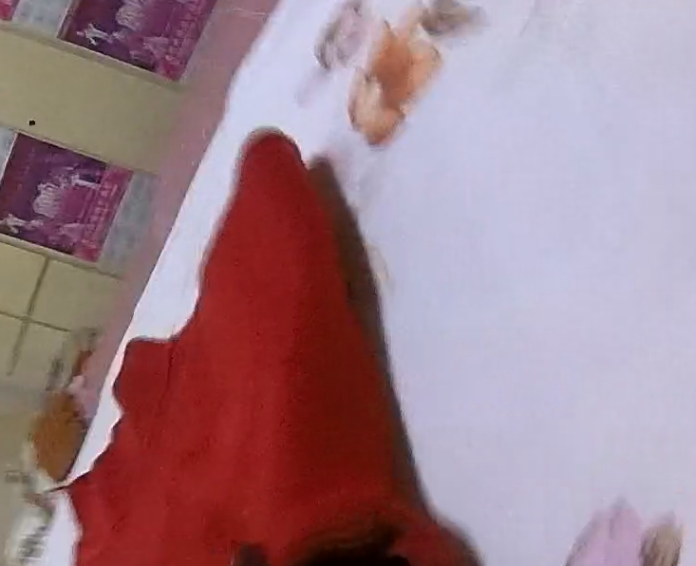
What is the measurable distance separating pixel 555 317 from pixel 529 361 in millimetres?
10

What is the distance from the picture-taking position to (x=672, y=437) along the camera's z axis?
105 millimetres

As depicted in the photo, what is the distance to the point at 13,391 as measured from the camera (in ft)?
8.39

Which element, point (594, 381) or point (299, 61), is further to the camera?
point (299, 61)

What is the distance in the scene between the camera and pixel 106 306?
2.65 m

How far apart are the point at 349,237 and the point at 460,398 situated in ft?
0.23

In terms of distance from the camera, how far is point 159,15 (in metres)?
2.33

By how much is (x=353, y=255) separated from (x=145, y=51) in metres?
2.42

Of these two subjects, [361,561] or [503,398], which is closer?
[361,561]

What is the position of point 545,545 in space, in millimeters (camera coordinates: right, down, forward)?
(37, 47, 120)

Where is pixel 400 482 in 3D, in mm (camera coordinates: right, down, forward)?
(11, 42, 145)

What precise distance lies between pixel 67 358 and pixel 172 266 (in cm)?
240.1

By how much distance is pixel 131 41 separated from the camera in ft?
7.64

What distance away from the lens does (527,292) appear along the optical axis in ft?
0.48

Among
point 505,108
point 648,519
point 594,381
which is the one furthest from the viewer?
point 505,108

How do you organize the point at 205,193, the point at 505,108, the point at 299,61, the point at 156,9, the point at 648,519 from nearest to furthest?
the point at 648,519
the point at 505,108
the point at 299,61
the point at 205,193
the point at 156,9

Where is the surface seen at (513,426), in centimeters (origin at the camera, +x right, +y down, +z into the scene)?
(3.3, 2.8, 13.8)

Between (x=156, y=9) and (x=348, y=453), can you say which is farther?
(x=156, y=9)

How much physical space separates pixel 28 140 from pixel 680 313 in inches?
100.84

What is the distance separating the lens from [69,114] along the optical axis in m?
2.34

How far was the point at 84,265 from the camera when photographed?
8.392ft

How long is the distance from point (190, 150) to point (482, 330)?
150.8 cm

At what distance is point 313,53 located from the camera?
31.2 cm
